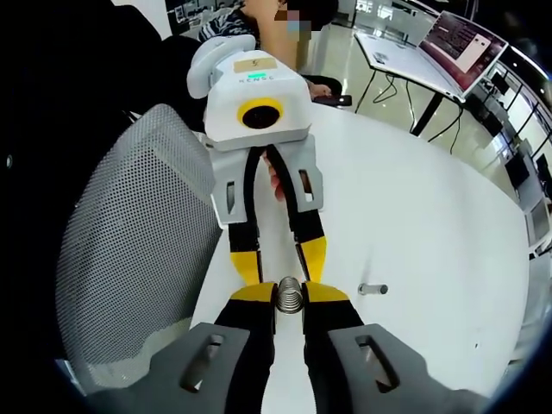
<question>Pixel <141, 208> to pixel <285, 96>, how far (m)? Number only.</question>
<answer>0.186</answer>
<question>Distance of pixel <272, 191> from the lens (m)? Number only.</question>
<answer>0.275</answer>
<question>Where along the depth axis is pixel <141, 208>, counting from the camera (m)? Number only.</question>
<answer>0.159</answer>
